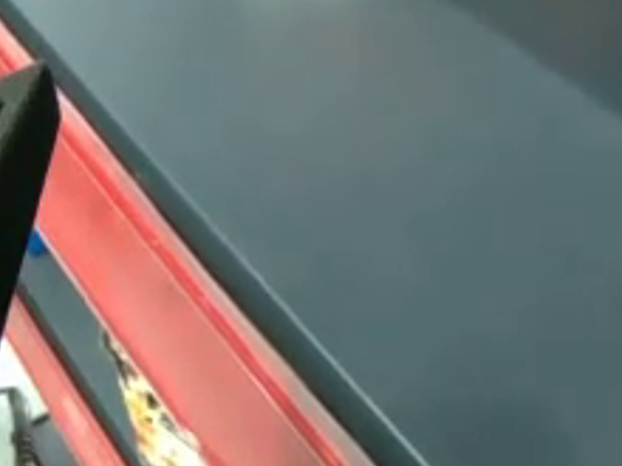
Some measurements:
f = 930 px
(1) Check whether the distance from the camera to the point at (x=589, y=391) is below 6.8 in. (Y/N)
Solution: N
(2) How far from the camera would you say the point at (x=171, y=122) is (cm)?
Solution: Maybe 29.5 cm.
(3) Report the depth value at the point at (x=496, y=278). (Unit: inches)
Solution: Approximately 9.9 in.
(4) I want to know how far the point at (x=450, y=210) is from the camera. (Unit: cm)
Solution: Looks like 26.8 cm.
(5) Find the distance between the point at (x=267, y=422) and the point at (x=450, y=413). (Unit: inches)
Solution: It's about 1.9 in.
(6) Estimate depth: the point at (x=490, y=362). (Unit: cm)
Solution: Roughly 23.7 cm from the viewpoint.
